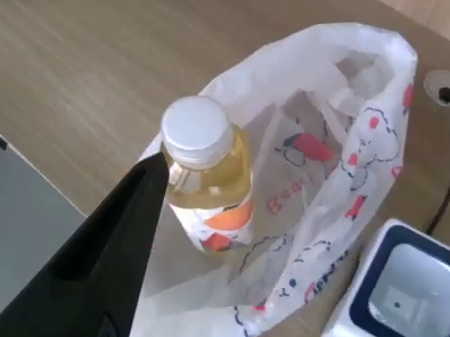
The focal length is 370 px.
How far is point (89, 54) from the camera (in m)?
0.452
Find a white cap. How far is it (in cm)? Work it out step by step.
Pixel: (196, 124)
Edges: (180, 99), (213, 166)
Span in pixels = sqrt((213 - 180)**2 + (166 - 99)**2) = 75 px
Actual span ~ 3.8 cm
Distance = focal length * actual span / span in pixels = 370 * 3.8 / 75 = 18.7 cm
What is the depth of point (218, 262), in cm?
32.9
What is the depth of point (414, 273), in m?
0.295
